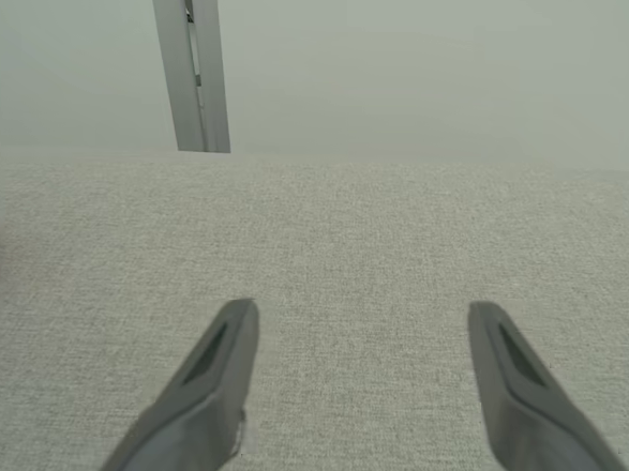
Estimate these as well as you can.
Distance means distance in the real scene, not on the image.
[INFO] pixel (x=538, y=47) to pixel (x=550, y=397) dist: 70.3 centimeters
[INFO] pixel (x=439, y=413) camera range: 21.6 centimeters
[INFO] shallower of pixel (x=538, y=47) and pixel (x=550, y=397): Pixel (x=550, y=397)
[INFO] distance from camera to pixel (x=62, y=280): 28.7 centimeters
